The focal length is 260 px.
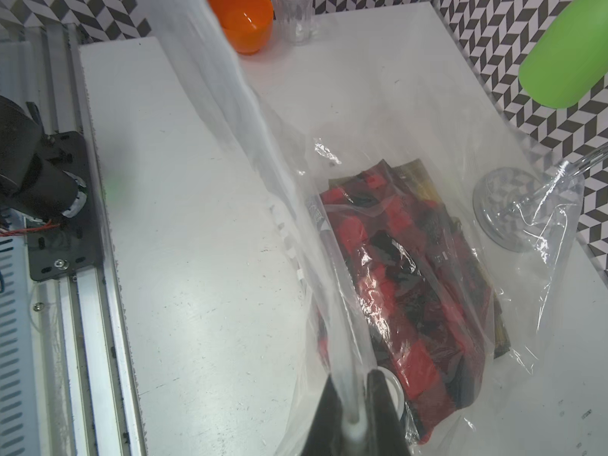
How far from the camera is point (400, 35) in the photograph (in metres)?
0.579

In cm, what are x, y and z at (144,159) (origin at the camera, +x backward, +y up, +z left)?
(-42.3, 9.8, 24.3)

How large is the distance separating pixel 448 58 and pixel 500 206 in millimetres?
360

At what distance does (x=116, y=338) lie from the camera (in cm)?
33.8

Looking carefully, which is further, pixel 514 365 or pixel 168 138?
pixel 168 138

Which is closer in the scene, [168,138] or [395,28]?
[168,138]

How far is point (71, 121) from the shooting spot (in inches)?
17.09

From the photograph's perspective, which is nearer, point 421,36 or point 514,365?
point 514,365

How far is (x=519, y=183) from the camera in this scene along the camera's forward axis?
44.8 cm

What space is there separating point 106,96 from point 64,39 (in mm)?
132

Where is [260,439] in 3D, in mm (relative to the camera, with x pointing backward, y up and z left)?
(-304, -234, 50)

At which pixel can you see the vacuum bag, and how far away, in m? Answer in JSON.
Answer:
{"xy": [509, 308], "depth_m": 0.372}

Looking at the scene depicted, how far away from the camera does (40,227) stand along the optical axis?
1.166ft

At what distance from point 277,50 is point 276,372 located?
0.543 metres

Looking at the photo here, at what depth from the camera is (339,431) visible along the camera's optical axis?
0.208 ft

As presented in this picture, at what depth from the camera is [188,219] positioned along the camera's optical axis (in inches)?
15.51

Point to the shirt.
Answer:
(410, 276)

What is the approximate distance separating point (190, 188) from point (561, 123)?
0.638 metres

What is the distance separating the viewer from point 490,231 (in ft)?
1.364
